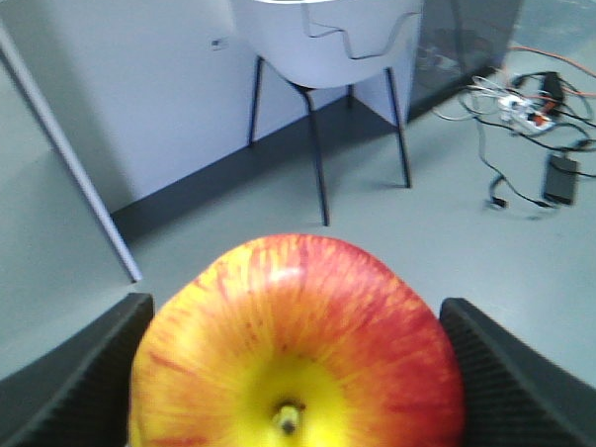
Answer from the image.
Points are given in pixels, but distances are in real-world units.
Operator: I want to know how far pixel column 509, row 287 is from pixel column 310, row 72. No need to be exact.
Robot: 87 cm.
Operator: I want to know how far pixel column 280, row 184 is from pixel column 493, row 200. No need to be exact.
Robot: 76 cm.
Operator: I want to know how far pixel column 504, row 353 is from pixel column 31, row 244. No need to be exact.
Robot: 181 cm.
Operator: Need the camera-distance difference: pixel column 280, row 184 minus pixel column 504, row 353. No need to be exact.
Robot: 171 cm.
